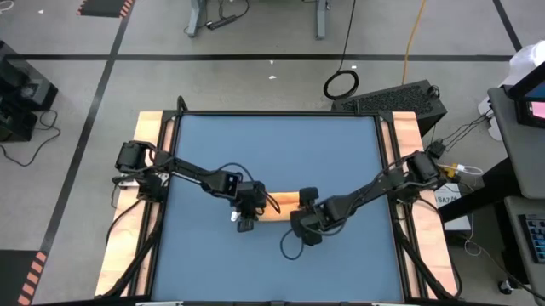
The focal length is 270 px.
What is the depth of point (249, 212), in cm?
91.6
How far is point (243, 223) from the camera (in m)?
0.879
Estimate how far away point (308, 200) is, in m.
0.915
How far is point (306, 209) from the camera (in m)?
0.870
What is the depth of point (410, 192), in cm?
86.8
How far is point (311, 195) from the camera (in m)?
0.911
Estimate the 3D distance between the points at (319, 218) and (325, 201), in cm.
5.6
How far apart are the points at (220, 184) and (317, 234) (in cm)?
36.2
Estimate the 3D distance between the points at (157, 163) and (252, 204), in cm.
33.6
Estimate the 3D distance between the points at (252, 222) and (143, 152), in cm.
39.5
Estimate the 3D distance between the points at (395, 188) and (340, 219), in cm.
17.0
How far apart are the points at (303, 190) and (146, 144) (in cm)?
50.0
